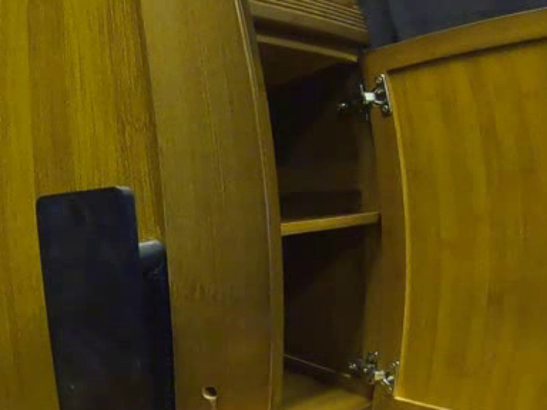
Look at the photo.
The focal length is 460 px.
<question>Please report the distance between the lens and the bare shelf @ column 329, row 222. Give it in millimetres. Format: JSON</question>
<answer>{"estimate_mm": 480}</answer>
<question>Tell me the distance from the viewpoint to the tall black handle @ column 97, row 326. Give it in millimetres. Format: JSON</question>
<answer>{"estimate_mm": 103}</answer>
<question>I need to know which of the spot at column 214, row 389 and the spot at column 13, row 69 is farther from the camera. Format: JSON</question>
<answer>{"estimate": "spot at column 13, row 69"}</answer>
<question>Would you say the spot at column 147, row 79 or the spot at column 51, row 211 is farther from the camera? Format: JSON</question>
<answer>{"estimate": "spot at column 147, row 79"}</answer>
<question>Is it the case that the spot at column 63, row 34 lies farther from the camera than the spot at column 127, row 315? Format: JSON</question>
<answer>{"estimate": true}</answer>
